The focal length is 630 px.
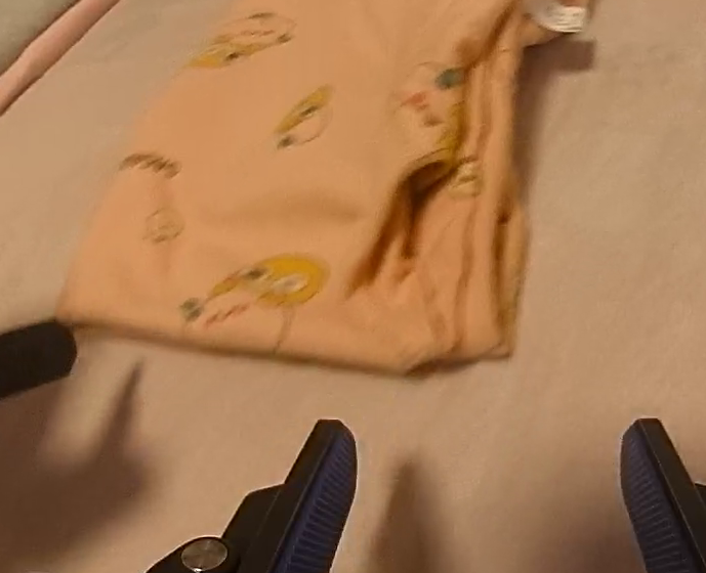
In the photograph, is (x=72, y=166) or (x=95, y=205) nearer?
(x=95, y=205)

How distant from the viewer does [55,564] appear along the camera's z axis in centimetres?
18.4

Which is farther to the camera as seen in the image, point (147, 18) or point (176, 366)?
point (147, 18)

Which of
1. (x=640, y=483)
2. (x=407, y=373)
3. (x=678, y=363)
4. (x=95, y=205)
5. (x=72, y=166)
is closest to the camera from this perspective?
(x=640, y=483)

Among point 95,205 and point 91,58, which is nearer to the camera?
point 95,205

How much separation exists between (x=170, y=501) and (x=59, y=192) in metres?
0.220

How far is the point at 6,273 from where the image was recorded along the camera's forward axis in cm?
30.9

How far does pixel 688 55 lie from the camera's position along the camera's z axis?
0.605ft

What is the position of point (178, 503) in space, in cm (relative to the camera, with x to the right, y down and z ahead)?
(-5.3, 6.3, 17.4)

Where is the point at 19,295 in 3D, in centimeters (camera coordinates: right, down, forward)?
(-17.0, 0.5, 28.8)

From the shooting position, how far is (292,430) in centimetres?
17.1

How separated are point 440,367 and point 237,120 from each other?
0.434 ft

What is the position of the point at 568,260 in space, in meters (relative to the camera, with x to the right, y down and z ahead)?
(0.057, -0.007, 0.161)

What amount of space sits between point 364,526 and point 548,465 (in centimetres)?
4.7

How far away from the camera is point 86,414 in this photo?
0.705ft

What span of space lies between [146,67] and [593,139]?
302 millimetres

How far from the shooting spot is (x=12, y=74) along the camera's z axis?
49.1 cm

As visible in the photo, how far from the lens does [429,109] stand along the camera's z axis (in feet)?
0.543

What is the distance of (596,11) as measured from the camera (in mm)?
218

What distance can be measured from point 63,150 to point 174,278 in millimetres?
213

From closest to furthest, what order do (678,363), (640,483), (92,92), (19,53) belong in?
1. (640,483)
2. (678,363)
3. (92,92)
4. (19,53)

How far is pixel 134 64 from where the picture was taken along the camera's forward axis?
39.0 centimetres

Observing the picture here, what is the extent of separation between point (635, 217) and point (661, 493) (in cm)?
9.7
